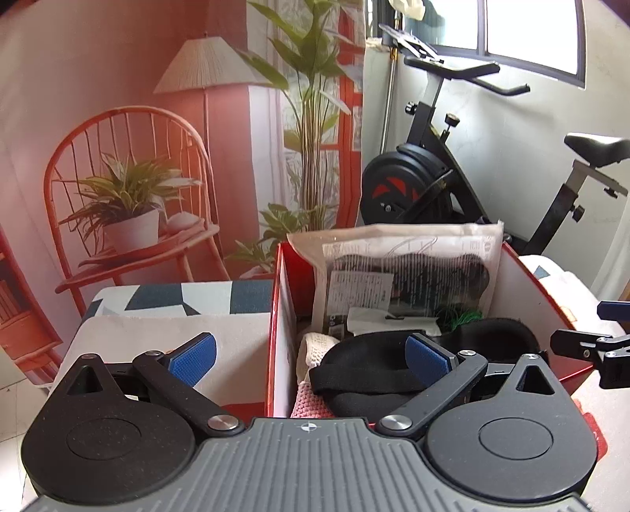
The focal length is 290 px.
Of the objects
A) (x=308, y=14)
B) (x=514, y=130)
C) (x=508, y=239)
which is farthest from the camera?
(x=514, y=130)

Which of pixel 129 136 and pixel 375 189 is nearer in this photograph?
pixel 129 136

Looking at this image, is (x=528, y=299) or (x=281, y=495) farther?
(x=528, y=299)

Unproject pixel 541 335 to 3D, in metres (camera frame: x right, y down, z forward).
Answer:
(0.263, 0.079, 0.251)

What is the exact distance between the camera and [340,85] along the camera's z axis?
2.415 ft

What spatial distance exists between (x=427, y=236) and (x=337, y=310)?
0.430 ft

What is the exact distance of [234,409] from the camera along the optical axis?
0.301 meters

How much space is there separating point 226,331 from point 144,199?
40.5 centimetres

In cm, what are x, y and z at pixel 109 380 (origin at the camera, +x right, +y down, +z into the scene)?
(-6.1, 3.5, 7.0)

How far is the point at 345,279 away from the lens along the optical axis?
31.2 centimetres

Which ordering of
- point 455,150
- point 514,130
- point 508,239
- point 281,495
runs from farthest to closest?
point 455,150 > point 514,130 > point 508,239 > point 281,495

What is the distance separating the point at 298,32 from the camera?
1.905 ft

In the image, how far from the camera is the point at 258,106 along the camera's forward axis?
642mm

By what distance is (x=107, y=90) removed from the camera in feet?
1.352

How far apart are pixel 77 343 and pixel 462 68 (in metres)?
1.038

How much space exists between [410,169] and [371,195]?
0.255 m

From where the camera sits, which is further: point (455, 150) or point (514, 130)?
point (455, 150)

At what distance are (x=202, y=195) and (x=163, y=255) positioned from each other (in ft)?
0.592

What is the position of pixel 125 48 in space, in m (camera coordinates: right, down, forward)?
(-0.374, -0.443, 0.385)

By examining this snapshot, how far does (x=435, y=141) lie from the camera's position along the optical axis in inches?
36.69

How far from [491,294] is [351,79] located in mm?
729

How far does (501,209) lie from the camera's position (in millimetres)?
1040

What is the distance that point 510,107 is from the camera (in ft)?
2.726
